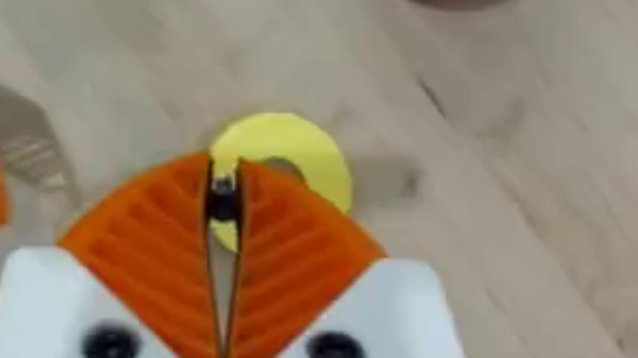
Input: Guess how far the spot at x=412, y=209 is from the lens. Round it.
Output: about 50 cm
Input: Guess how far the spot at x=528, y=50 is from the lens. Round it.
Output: about 50 cm
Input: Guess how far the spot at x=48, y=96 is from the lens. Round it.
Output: about 44 cm
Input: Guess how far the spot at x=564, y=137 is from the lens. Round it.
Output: about 51 cm
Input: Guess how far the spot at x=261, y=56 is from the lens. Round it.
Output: about 47 cm
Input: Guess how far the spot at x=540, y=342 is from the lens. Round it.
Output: about 52 cm
